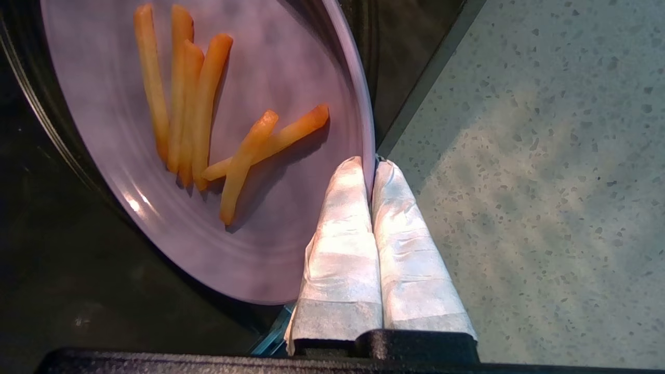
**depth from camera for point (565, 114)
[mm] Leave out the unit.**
163

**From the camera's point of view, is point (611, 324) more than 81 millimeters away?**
Yep.

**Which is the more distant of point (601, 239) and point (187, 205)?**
point (187, 205)

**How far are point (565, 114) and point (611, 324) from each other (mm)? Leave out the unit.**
121

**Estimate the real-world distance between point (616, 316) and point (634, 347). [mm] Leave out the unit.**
20

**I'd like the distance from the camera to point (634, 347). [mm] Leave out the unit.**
182

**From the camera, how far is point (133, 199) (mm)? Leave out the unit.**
210

